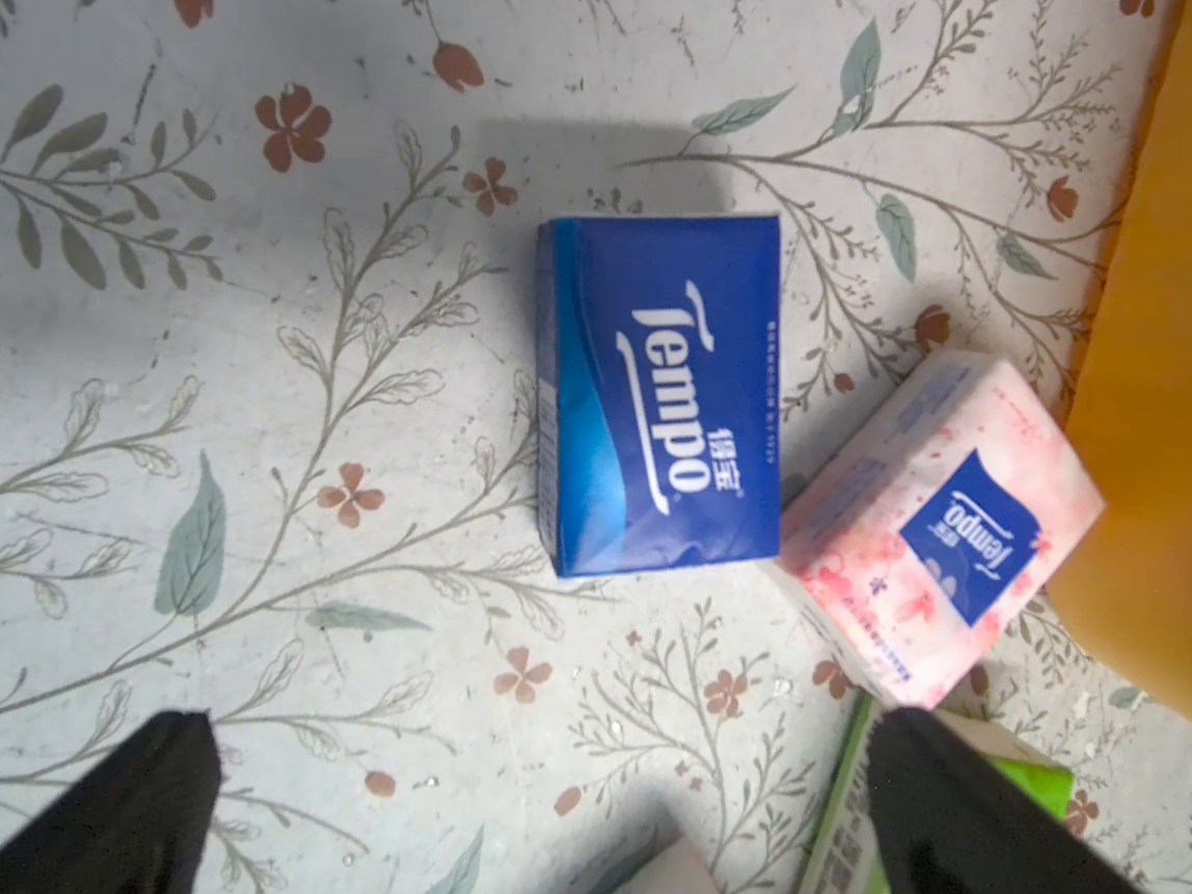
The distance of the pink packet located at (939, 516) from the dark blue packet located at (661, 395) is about 7.6 cm.
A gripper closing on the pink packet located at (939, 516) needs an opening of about 7.3 cm.
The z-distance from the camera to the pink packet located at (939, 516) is 16.6 cm.
